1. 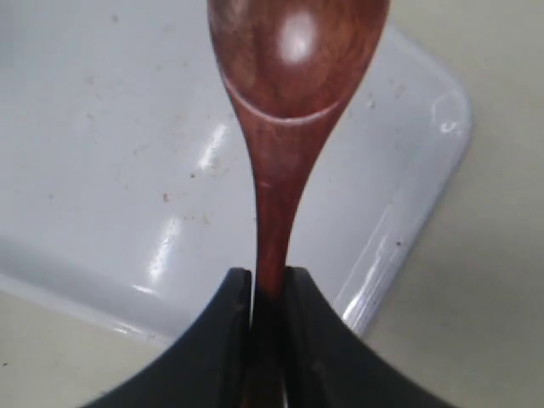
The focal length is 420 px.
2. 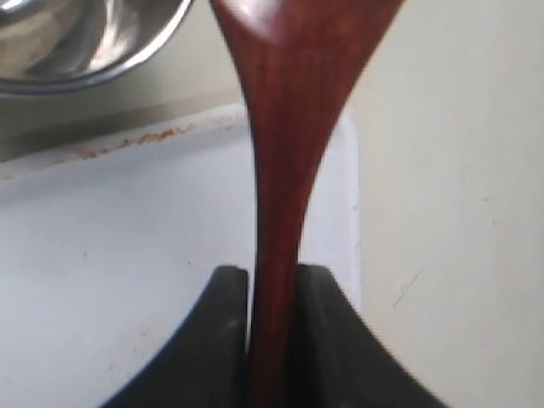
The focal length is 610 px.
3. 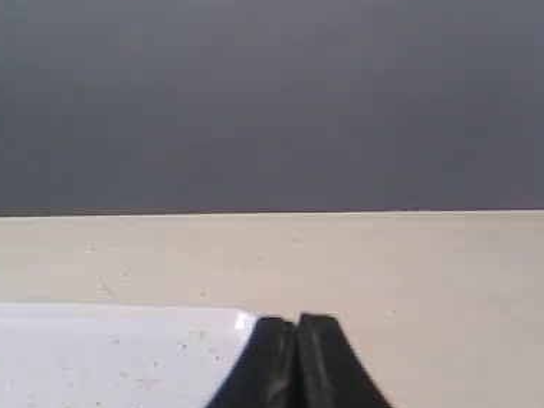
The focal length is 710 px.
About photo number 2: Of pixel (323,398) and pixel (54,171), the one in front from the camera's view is pixel (323,398).
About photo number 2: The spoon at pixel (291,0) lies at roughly 0.083 metres from the camera.
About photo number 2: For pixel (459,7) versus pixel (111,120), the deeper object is pixel (459,7).
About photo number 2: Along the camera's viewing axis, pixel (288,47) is 0.084 metres out.
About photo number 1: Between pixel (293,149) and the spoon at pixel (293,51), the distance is 0.021 metres.
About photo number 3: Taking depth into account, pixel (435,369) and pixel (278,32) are 0.532 metres apart.
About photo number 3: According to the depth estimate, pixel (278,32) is 0.885 metres from the camera.
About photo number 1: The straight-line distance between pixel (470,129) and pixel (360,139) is 0.070 metres.
